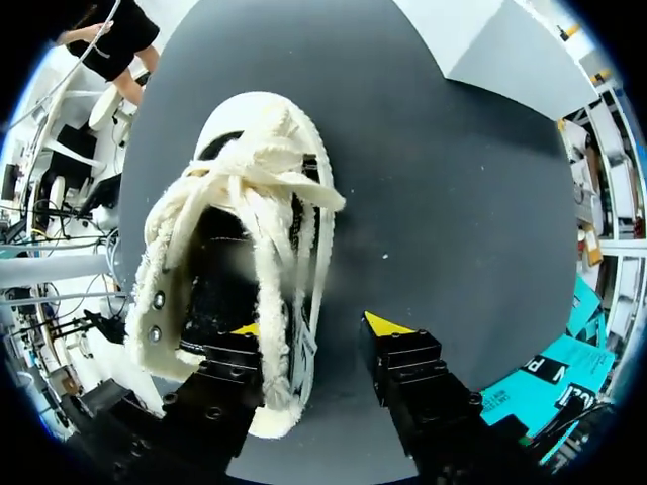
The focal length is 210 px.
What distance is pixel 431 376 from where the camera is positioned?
0.202 ft

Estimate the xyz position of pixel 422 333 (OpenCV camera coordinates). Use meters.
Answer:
(0.043, 0.042, 0.082)

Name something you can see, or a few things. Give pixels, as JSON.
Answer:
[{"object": "insole", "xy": [218, 289]}, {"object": "laces", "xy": [268, 193]}]

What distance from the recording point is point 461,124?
159 mm

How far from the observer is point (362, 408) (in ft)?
0.529

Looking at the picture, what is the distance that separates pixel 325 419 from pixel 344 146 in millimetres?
259

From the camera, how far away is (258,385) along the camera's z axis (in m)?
0.067

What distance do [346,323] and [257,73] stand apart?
25.0 cm

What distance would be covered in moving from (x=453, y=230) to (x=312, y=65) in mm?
205

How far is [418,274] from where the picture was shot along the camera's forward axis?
16.2 centimetres

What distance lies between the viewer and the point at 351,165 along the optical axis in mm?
159

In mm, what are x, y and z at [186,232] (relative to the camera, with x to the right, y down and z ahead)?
(-63, -3, 83)

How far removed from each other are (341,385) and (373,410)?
54mm

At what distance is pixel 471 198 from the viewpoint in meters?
0.161

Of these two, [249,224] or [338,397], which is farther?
[338,397]

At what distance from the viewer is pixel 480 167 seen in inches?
6.30
